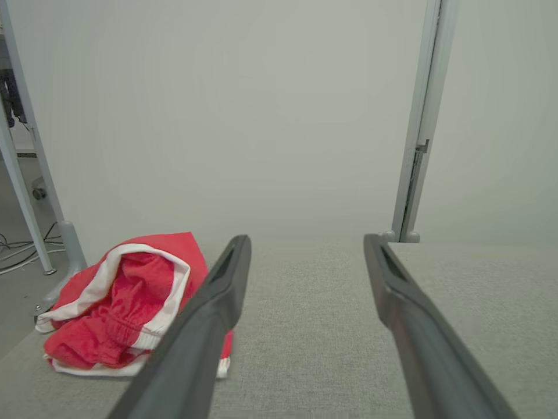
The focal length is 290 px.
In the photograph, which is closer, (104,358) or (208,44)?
(104,358)

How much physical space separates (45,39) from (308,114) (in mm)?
627

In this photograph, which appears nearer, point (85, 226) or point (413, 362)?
point (413, 362)

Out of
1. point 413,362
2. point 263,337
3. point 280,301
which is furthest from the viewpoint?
point 280,301

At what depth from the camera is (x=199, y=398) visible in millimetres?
64

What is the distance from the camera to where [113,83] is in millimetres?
709

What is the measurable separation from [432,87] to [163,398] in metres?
0.78

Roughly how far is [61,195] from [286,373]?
87.5cm

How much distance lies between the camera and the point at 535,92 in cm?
61.7

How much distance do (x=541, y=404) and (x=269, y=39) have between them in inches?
28.96

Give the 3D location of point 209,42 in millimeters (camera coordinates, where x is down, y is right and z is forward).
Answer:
(-377, -156, 656)

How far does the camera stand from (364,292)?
1.099 feet

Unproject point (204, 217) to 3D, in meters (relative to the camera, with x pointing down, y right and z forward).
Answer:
(0.023, -0.206, 0.838)

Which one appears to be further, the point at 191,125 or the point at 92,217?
the point at 92,217

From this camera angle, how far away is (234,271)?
0.09 meters

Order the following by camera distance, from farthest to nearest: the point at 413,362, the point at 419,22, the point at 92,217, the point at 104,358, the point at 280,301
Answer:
the point at 92,217 > the point at 419,22 > the point at 280,301 > the point at 104,358 > the point at 413,362

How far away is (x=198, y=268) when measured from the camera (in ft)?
0.99

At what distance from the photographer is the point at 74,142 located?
2.553ft

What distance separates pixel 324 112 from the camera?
694mm

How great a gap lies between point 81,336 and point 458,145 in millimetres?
810

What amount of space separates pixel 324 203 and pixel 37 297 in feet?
3.17

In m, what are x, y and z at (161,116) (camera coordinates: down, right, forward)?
(-0.228, -0.285, 0.733)

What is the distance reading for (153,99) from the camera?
2.355 ft
